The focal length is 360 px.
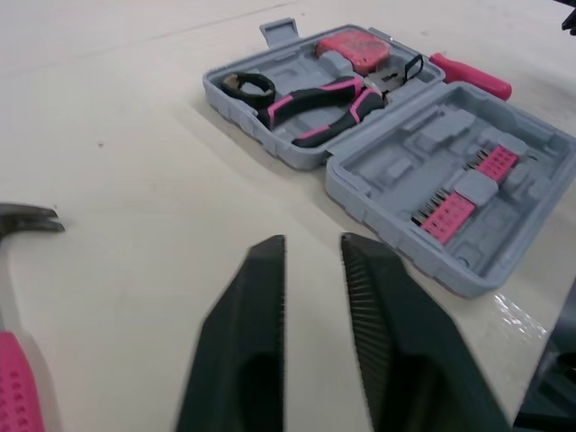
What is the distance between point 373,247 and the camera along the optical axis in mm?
84

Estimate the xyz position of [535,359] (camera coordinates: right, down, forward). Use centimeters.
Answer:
(12.3, 7.1, 17.3)

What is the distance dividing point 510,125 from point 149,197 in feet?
0.945

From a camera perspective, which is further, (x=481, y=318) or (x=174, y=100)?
(x=174, y=100)

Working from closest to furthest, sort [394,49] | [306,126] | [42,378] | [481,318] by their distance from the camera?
[42,378] < [481,318] < [306,126] < [394,49]

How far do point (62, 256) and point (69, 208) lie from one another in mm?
31

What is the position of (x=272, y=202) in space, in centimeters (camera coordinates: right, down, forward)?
(-0.9, -0.8, 21.1)

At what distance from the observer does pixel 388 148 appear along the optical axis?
24.3 cm

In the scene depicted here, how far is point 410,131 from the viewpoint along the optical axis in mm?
260

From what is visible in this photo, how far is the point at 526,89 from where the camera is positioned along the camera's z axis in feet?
1.127

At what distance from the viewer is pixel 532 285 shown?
19.9 centimetres

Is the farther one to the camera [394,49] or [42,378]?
[394,49]

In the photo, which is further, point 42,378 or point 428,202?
point 428,202

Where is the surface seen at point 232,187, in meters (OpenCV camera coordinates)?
(-0.033, -0.017, 0.215)

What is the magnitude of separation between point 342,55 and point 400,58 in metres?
0.058

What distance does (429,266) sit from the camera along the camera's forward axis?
7.29 inches

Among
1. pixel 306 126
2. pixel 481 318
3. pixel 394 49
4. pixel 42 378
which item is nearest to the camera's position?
pixel 42 378

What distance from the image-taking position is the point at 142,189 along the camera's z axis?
0.675 ft

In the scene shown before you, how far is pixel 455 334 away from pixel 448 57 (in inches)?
15.11

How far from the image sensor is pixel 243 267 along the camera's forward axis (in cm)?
7.7

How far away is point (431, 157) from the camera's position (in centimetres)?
24.7

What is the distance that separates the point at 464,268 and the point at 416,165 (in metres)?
0.087

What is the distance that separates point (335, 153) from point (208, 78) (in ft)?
0.380
